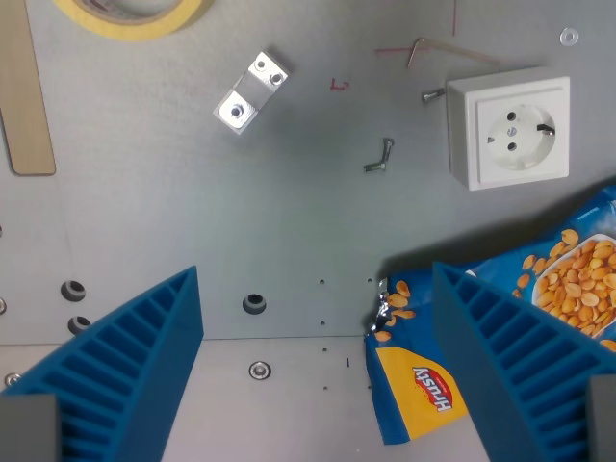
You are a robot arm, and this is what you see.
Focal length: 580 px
| pixel x=160, y=71 depth value | 37.5cm |
| small metal bracket pixel | x=250, y=92 |
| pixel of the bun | No bun visible |
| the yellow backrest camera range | Can't see any yellow backrest |
| measured depth of the white wall socket | 36.1cm |
